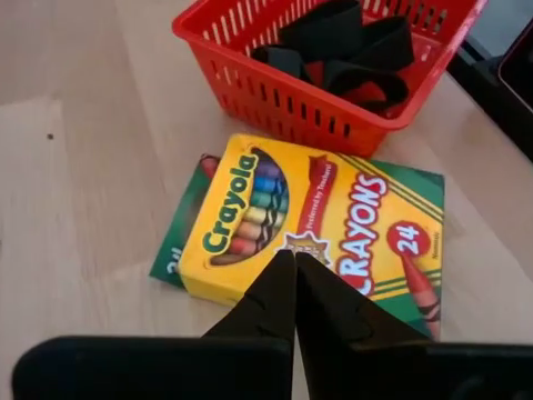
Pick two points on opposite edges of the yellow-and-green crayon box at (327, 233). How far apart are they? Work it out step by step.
Physical size ≈ 10.2 cm
Endpoints: (198, 213), (441, 252)
Size in the image = √((441 − 198)² + (252 − 213)²) = 246 px
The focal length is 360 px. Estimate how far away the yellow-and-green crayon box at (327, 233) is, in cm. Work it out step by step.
Distance = focal length × physical size ÷ size in the image = 360 × 10.2 ÷ 246 = 14.9 cm
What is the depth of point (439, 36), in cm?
24.1
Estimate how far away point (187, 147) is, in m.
0.21
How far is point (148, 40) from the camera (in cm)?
26.5
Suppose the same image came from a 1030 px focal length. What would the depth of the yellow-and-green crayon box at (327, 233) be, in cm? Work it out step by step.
Distance = focal length × physical size ÷ size in the image = 1030 × 10.2 ÷ 246 = 42.7 cm
